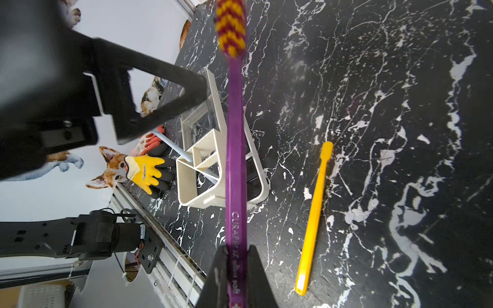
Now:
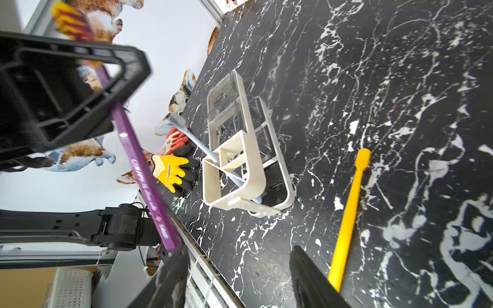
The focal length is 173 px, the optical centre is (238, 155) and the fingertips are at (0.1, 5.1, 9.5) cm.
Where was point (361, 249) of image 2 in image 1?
[327, 233]
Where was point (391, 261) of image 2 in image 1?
[352, 241]
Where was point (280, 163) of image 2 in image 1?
[255, 159]
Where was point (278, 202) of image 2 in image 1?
[254, 196]
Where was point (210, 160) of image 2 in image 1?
[184, 160]
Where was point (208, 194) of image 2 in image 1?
[183, 194]
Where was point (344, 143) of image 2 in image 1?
[311, 137]
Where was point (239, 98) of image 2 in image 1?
[211, 96]
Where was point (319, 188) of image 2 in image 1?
[290, 180]
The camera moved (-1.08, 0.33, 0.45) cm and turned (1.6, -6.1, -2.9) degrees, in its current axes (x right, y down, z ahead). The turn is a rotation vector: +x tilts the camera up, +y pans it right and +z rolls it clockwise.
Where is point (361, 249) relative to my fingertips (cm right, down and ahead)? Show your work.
Same point in image 1: (327, 233)
Lens distortion: small
Corrected for the turn = (327, 233) rotated by (-1.6, 6.1, 2.9) degrees = (349, 249)
Parallax in x = 349 - 361 = -12 px
Pixels from centre = 349 - 238 = 111 px
Depth = (focal length * move right - pixels from centre * move ahead) / parallax = (173 * (-1.08) - 111 * 0.45) / (-12) = (-186.84 - 49.95) / (-12) = -236.79 / (-12) = 19.7 cm
Right of the camera ≈ 14.0 cm
Down from the camera ≈ 10.0 cm
From the fingertips = (right, down, depth) - fingertips = (14.0, 10.0, 19.7) - (0.1, 5.1, 9.5) = (13.9, 4.9, 10.2) cm
Would closing now pinch that exact spot? no
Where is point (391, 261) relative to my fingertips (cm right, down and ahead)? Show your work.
Same point in image 1: (352, 241)
Lens distortion: small
Corrected for the turn = (352, 241) rotated by (-1.6, 6.1, 2.9) degrees = (377, 261)
Parallax in x = 377 - 391 = -14 px
Pixels from centre = 377 - 238 = 139 px
Depth = (focal length * move right - pixels from centre * move ahead) / parallax = (173 * (-1.08) - 139 * 0.45) / (-14) = (-186.84 - 62.55) / (-14) = -249.39 / (-14) = 17.8 cm
Right of the camera ≈ 15.8 cm
Down from the camera ≈ 10.1 cm
From the fingertips = (right, down, depth) - fingertips = (15.8, 10.1, 17.8) - (0.1, 5.1, 9.5) = (15.7, 5.0, 8.3) cm
Would closing now pinch that exact spot? no
